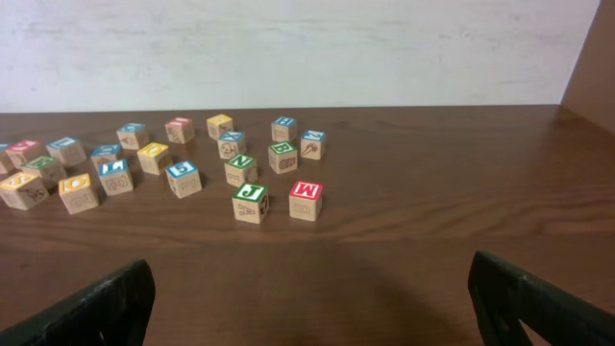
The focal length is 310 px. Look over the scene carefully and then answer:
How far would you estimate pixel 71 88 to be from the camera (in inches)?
22.35

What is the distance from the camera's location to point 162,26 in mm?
523

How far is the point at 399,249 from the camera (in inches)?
12.13

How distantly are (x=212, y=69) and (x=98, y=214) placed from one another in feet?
1.066

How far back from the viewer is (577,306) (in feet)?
0.202

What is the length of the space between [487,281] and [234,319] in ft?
0.698

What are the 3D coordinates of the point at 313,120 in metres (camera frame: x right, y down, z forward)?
(0.017, -0.091, 0.563)

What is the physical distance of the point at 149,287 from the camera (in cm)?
9.2

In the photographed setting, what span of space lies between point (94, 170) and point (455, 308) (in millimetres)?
462

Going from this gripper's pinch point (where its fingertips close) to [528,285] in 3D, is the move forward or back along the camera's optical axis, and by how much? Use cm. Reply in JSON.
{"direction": "back", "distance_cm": 2.4}

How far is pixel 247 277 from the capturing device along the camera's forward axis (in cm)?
28.1

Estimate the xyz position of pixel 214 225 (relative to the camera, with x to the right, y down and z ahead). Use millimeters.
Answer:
(-97, 59, 337)

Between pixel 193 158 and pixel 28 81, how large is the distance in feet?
1.247

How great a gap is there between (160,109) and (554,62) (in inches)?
30.34

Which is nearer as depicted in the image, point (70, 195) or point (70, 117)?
point (70, 195)

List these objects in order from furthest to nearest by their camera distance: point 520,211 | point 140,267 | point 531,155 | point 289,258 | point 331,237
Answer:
point 531,155, point 520,211, point 331,237, point 289,258, point 140,267

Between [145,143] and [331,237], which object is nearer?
[331,237]

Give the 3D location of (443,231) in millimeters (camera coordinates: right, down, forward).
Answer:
(148, 64, 330)

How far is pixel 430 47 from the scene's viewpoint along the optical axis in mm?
571

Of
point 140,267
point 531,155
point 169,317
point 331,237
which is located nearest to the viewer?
point 140,267

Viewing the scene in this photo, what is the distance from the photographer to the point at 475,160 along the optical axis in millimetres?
450

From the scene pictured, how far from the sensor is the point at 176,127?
0.474m

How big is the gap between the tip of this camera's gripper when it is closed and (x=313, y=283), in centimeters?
19.3

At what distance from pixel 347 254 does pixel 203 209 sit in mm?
173

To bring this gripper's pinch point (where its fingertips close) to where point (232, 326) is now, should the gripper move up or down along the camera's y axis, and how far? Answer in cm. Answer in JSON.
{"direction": "down", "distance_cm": 8.7}

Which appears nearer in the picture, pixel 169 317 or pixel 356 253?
pixel 169 317

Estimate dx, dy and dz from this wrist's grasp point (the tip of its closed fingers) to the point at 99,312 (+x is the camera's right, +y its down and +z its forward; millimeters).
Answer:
(-47, -2, -24)
